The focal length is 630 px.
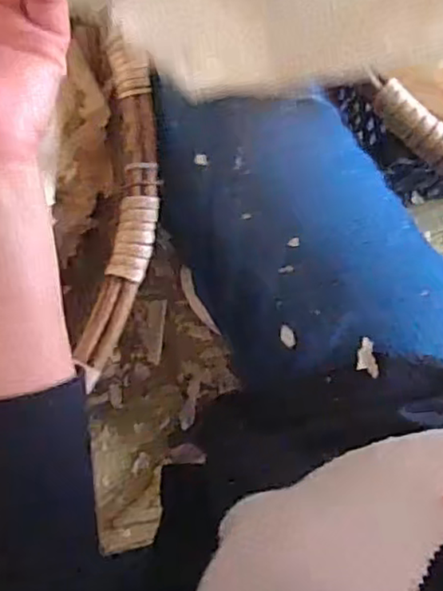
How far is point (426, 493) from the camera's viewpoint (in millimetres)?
273

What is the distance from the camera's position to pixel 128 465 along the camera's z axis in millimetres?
891

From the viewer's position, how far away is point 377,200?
1.583 feet

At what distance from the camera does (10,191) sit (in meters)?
0.259

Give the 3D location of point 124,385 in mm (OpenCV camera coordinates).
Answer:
(-137, 120, 904)

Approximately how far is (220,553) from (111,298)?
0.206 m

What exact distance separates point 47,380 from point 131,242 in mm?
197

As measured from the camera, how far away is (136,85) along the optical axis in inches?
18.65

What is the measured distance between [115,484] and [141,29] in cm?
64.3

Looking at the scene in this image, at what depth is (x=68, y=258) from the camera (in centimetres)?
56.1

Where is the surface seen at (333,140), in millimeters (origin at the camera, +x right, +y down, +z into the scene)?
(86, -121, 476)

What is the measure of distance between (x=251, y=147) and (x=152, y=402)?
53.3cm

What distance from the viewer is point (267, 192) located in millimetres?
456

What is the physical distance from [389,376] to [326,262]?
3.59 inches

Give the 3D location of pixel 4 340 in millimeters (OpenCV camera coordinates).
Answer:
(-94, 18, 276)

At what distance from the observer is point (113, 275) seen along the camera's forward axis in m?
0.469

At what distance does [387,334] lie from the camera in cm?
46.3
